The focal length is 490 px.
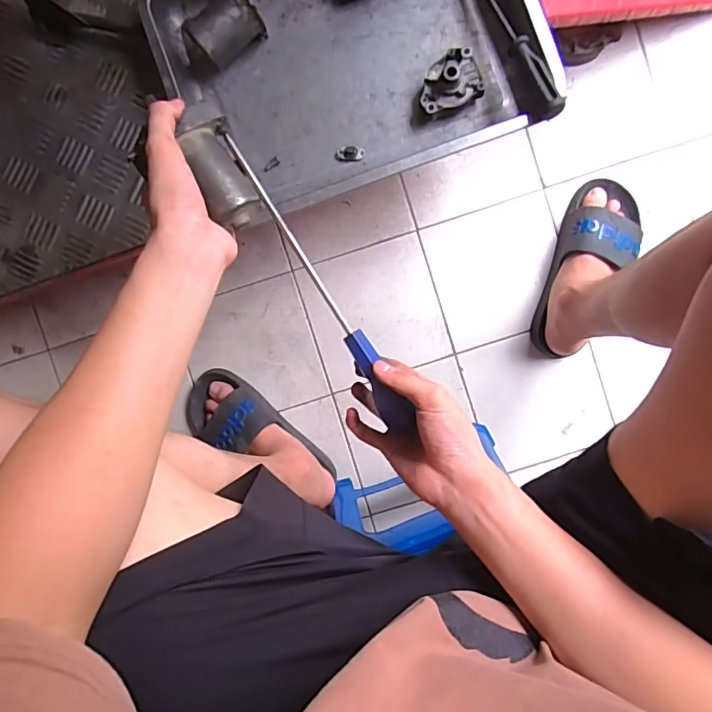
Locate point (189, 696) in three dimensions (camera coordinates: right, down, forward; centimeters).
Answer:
(-11.5, 23.5, 33.6)

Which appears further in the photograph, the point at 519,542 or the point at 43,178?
the point at 43,178

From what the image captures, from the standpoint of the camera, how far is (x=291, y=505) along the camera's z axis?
448 mm

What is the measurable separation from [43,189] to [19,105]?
0.325ft

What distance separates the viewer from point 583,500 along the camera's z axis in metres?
0.37

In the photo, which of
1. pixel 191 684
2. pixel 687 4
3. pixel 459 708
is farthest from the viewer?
pixel 687 4

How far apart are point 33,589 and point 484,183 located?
72.0 centimetres

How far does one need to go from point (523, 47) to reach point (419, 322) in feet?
1.23

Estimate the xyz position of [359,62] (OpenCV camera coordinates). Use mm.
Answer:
(4, -332, 548)

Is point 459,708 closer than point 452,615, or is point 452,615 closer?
point 459,708

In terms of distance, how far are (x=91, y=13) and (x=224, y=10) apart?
0.18 metres

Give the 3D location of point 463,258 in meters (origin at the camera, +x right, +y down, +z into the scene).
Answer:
(0.166, -0.151, 0.751)

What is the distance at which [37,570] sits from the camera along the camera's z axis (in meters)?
0.25

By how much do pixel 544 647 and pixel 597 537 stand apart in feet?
0.28

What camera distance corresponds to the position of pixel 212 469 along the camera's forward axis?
18.76 inches

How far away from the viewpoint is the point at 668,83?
27.87 inches

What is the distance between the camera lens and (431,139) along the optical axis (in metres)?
0.54

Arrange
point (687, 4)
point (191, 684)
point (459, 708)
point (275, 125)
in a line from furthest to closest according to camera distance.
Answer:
point (687, 4) → point (275, 125) → point (191, 684) → point (459, 708)

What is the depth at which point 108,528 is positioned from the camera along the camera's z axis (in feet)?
0.91

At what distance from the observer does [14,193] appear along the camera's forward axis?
570mm

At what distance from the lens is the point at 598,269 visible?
65.0 cm

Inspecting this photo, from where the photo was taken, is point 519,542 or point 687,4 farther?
point 687,4

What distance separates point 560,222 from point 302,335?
1.395 ft
